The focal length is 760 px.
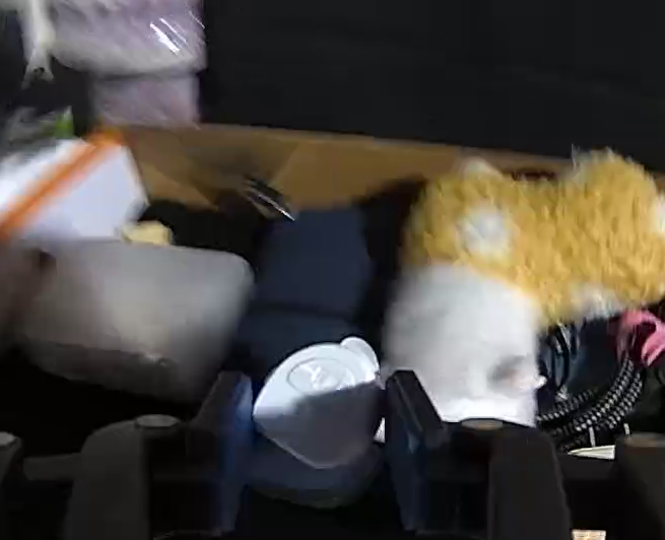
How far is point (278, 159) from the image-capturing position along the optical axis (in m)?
0.35

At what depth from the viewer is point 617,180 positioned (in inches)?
9.93

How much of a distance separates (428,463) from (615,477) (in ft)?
0.09

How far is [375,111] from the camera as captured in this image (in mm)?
381

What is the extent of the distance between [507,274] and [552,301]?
0.062 ft

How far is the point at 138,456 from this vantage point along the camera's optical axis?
0.286 feet

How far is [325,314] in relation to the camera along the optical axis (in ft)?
0.94

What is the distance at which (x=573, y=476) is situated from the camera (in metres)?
0.09

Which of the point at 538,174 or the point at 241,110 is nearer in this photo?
the point at 538,174

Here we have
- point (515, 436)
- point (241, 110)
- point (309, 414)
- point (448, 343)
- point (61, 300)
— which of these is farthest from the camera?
point (241, 110)

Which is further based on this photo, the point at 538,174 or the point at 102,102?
the point at 102,102

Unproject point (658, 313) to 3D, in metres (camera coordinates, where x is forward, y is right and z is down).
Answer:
(0.271, 0.125, 0.018)

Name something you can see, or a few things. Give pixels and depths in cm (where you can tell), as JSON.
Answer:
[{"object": "small white rounded case", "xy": [317, 395], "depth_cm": 13.1}, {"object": "braided cable", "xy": [601, 395]}, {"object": "yellow-and-white plush toy", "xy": [550, 232], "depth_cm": 25.1}, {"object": "grey pouch", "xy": [134, 314], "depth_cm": 29.7}]

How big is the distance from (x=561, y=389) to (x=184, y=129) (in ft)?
0.72

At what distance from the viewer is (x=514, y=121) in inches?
13.75

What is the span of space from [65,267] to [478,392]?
0.614ft

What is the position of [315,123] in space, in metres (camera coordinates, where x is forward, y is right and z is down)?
(0.399, -0.009, -0.078)

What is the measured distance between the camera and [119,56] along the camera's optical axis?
1.380 ft
